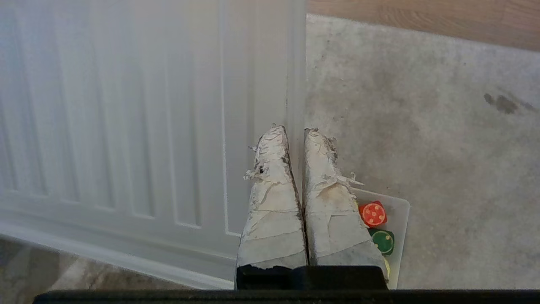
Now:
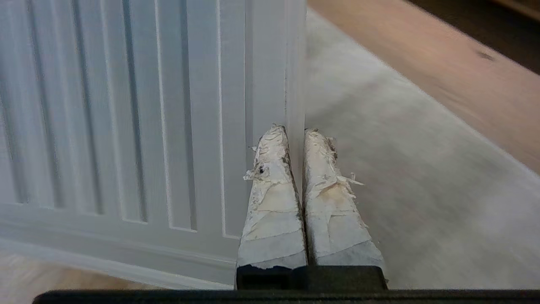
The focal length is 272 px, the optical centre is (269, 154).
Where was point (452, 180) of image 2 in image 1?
[434, 121]
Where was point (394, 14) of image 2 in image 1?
out of view
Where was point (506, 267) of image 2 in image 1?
[488, 211]
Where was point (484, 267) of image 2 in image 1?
[466, 213]
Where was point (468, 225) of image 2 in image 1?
[451, 170]
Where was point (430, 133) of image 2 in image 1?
[410, 66]
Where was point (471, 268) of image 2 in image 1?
[453, 216]
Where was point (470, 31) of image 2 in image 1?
out of view
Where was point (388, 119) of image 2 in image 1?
[363, 54]
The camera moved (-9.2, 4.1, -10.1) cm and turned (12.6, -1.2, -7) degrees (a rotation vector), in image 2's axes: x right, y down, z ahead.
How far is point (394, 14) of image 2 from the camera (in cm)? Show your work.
Match in image 1: out of view, so can't triangulate
Depth ≈ 112.7 cm
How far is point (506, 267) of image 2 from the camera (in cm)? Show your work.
Match in image 1: (488, 211)
Lens distortion: too large to triangulate
Depth ≈ 64.3 cm
